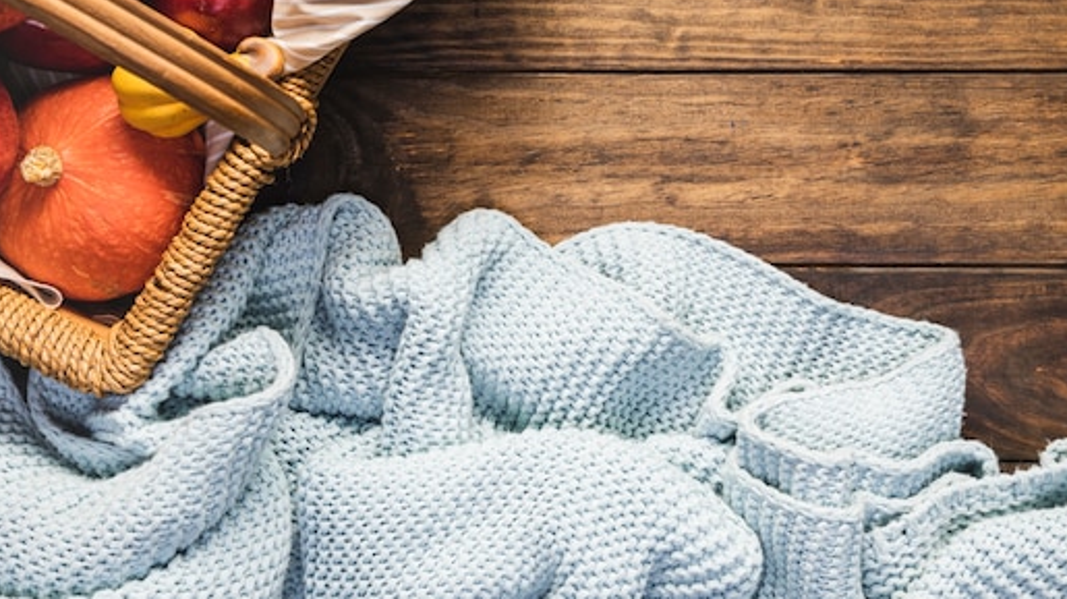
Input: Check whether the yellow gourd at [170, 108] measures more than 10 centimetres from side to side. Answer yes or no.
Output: no
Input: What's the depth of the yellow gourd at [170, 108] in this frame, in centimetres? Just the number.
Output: 96.3
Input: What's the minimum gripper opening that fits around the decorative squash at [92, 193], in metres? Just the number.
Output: 0.116
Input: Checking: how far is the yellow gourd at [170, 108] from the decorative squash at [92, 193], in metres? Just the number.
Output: 0.065
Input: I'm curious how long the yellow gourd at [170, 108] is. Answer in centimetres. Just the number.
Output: 8.8
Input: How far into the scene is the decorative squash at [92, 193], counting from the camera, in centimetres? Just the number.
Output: 98.1
